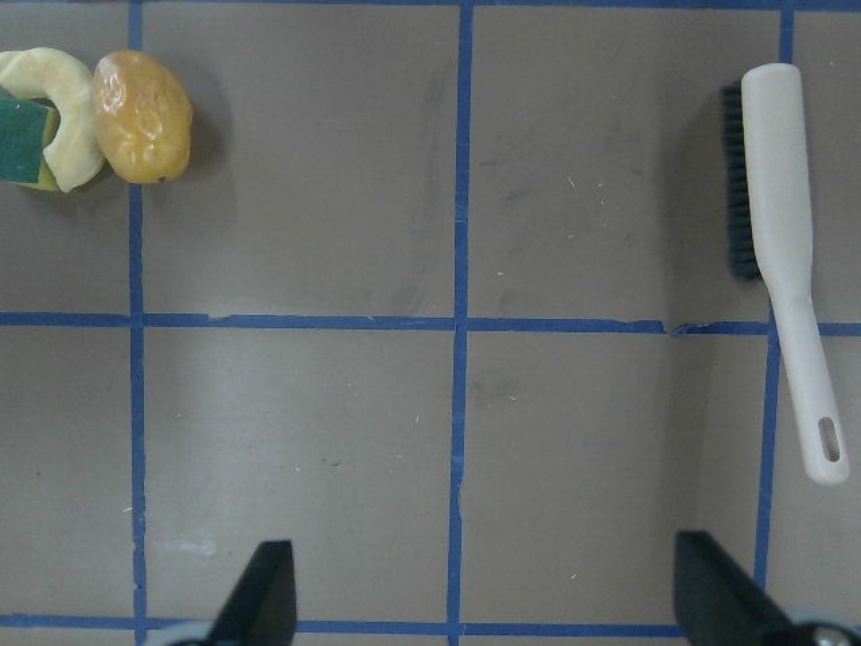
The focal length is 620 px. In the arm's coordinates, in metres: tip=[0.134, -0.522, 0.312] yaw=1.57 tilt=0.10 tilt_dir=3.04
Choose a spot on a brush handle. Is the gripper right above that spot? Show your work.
Brush handle: pixel (772, 106)
Going straight down, the gripper lands at: (449, 400)
Error right in the picture ≈ 0.213 m
Error up in the picture ≈ 0.195 m
Picture right, in the arm's axes = (cos(yaw), sin(yaw)) = (cos(1.57), sin(1.57)) = (0.001, 1.000)
Picture up, in the arm's axes = (-sin(yaw), cos(yaw)) = (-1.000, 0.001)
Move = error right · picture right + error up · picture up = 0.213 · (0.001, 1.000) + 0.195 · (-1.000, 0.001) = (-0.195, 0.213) m
Target = tip + move = (0.134, -0.522) + (-0.195, 0.213) = (-0.061, -0.309) m
Distance to move = √((-0.195)² + 0.213²) = 0.289 m
Lined up (within 0.02 m)? 0.289 ≥ 0.02, so no
